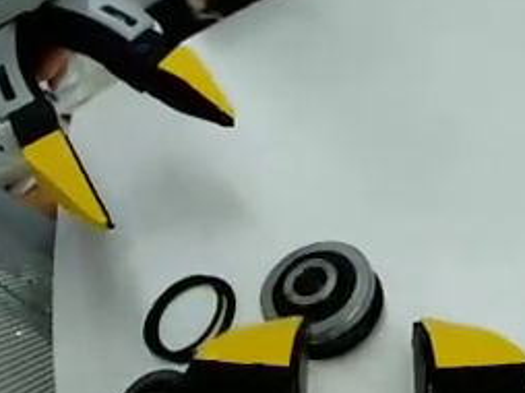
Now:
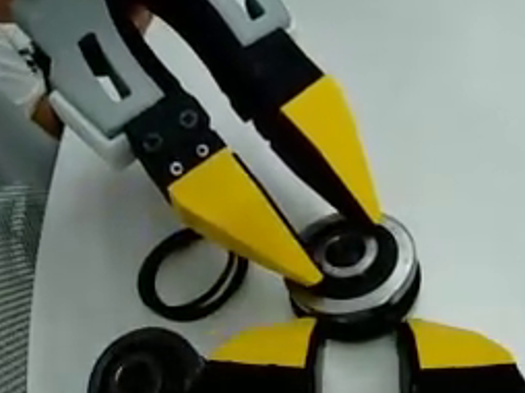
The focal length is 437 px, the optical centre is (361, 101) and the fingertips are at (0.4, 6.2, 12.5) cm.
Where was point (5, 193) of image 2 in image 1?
[13, 273]
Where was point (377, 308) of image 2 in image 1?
[342, 328]
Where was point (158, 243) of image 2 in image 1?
[157, 297]
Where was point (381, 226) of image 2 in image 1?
[340, 253]
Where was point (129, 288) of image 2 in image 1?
[136, 340]
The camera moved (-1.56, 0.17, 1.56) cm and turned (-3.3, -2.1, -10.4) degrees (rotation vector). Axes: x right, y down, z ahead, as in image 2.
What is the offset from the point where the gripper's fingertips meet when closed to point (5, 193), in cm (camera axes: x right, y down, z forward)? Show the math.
Same point in image 1: (13, 273)
Lens distortion: too large to triangulate
Estimated depth ≈ 19.6 cm
Right of the camera ≈ -21.6 cm
Down from the camera ≈ 5.5 cm
Offset = (right, down, depth) - fingertips = (-21.6, 5.5, 19.6) - (0.4, 6.2, 12.5) = (-22.0, -0.7, 7.1) cm
Between the fingers? no
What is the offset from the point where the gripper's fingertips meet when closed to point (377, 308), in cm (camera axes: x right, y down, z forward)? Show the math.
Same point in image 1: (342, 328)
Lens distortion: too large to triangulate
Estimated depth ≈ 11.4 cm
Right of the camera ≈ 0.5 cm
Down from the camera ≈ 5.9 cm
Offset = (right, down, depth) - fingertips = (0.5, 5.9, 11.4) - (0.4, 6.2, 12.5) = (0.1, -0.3, -1.1) cm
Between the fingers? yes
